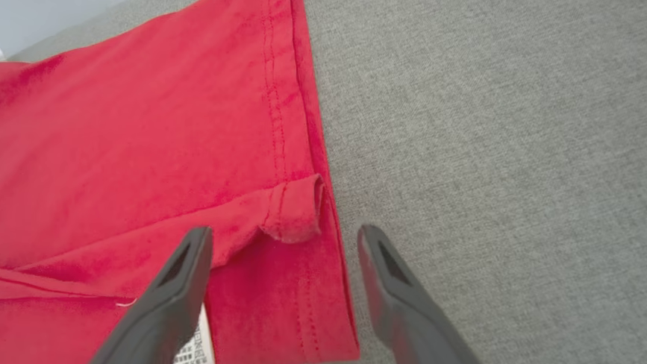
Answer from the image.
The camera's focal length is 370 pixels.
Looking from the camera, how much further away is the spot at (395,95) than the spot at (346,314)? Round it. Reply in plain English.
4 cm behind.
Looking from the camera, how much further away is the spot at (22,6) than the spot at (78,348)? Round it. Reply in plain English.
27 cm behind.
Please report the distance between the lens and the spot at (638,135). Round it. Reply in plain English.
14 cm or so.
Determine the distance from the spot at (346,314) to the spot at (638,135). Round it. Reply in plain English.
About 13 cm.
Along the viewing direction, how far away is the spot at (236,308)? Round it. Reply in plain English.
I'd estimate 13 cm.
